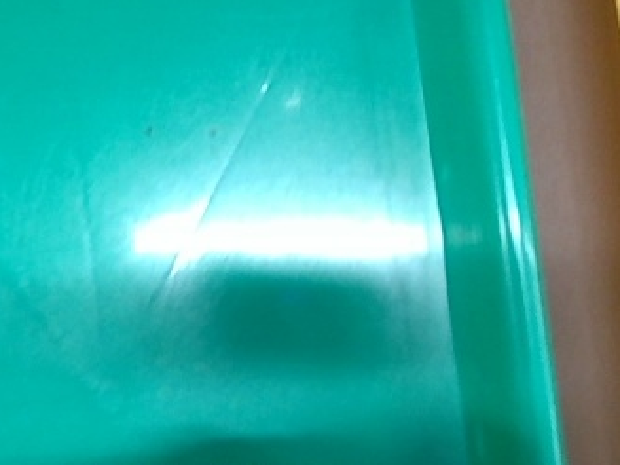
**Give me the range from the camera to point (247, 194). (in cm) Answer in JSON.**
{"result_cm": 22.2}

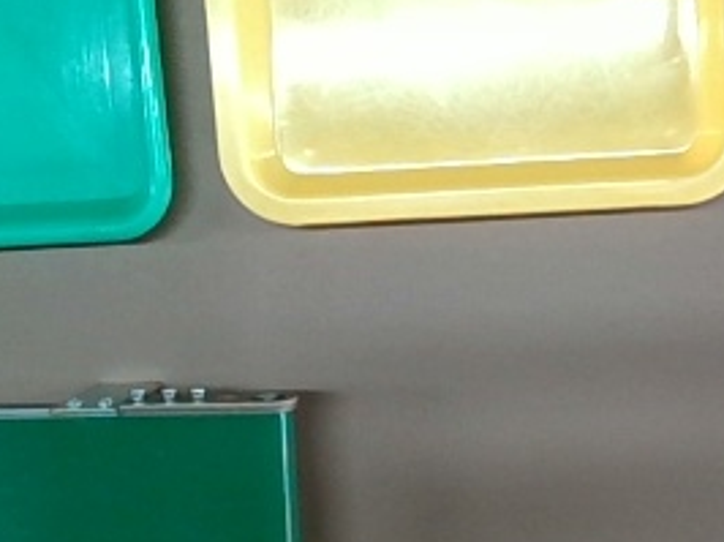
**Give me the range from the camera to point (189, 28). (in cm) Answer in JSON.**
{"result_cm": 55.7}

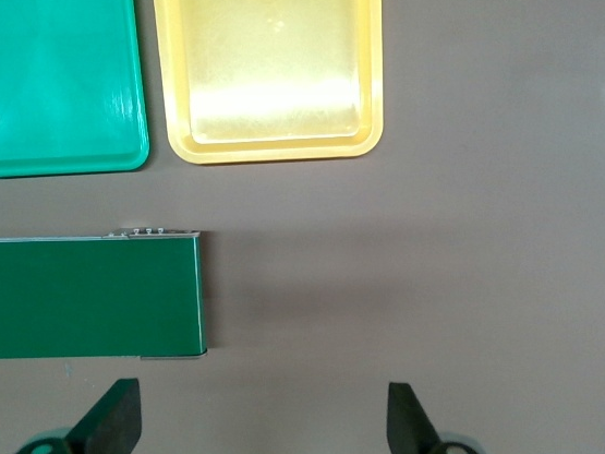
**Give me the range from the camera to point (560, 239). (in cm) Answer in JSON.**
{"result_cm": 57.1}

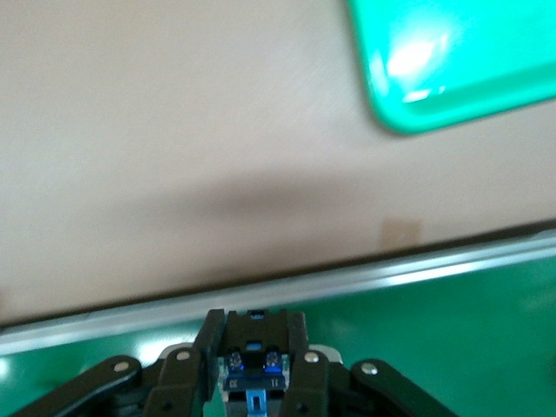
**Give me the range from the camera to point (69, 337). (in cm) Answer in JSON.**
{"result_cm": 21.7}

